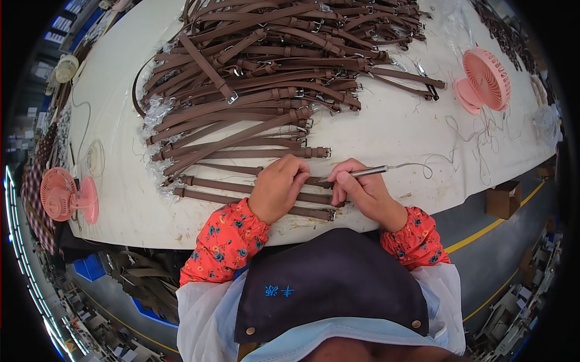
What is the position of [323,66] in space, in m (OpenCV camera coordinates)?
(0.068, -0.212, 0.282)

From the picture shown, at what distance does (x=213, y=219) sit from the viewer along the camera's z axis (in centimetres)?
29.8

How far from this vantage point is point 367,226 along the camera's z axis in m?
0.324

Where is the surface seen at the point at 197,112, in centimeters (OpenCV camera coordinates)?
(-17.1, -13.7, 30.8)

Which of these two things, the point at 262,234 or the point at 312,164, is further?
the point at 312,164

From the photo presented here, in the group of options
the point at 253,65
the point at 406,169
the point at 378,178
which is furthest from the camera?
the point at 406,169

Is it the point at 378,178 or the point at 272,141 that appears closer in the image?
the point at 378,178

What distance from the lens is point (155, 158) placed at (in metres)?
0.334

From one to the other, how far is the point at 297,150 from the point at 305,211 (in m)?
0.111

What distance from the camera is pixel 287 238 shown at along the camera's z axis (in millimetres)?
342

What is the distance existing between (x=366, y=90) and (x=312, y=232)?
0.300 meters

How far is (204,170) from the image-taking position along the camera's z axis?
36.0 cm

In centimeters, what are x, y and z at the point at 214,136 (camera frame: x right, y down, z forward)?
(-14.6, -9.6, 34.9)

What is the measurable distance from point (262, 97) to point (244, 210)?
0.191m

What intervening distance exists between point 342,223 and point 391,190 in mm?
118

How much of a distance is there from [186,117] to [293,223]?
0.973 feet

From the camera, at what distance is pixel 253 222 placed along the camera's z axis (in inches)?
10.92

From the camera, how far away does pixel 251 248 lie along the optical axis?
0.278 m

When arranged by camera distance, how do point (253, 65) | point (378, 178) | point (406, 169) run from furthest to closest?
1. point (406, 169)
2. point (253, 65)
3. point (378, 178)

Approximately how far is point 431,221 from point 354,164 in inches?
7.70

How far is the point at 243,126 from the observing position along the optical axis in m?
0.344

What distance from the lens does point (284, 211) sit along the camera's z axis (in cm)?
29.4

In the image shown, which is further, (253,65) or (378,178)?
(253,65)
